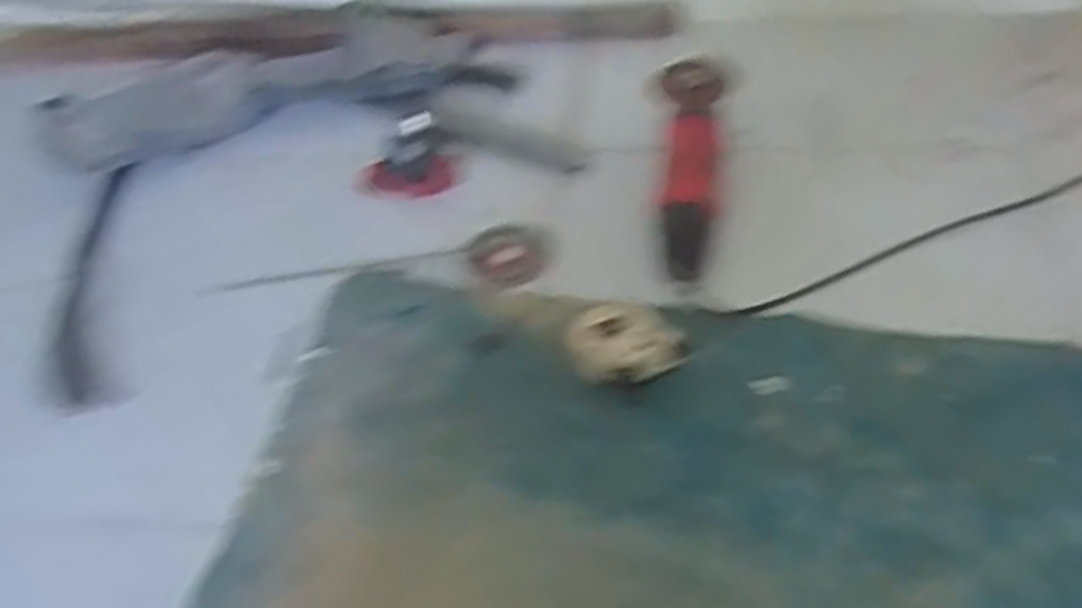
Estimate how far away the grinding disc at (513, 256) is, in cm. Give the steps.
Edge pixels: (463, 256), (553, 256)
True size ≈ 9.2 cm
Apparent size = 553 - 463 = 90 px
Focal length ≈ 1030 px
Distance = focal length × true size / apparent size = 1030 × 9.2 / 90 = 105.3 cm
